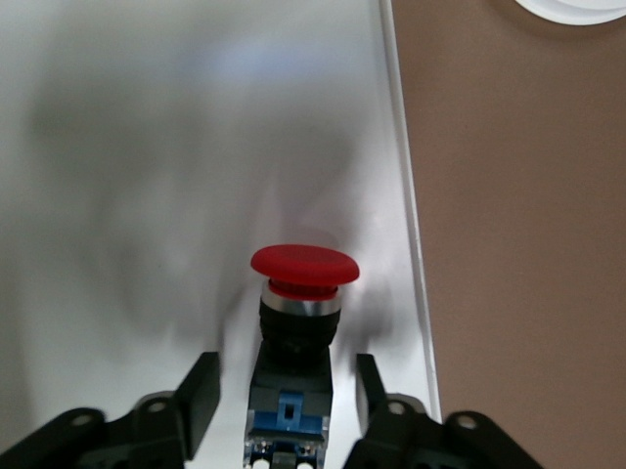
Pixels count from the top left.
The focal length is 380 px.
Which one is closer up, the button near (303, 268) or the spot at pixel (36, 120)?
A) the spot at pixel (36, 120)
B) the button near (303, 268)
B) the button near (303, 268)

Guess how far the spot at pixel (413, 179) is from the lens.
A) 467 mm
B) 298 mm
B) 298 mm

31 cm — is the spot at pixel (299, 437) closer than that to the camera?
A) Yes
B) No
A) Yes

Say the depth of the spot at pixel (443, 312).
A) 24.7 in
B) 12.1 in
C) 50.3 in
B) 12.1 in

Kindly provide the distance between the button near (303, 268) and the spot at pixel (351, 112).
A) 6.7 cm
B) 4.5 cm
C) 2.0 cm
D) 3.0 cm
A) 6.7 cm

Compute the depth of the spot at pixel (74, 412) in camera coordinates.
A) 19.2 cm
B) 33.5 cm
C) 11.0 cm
C) 11.0 cm

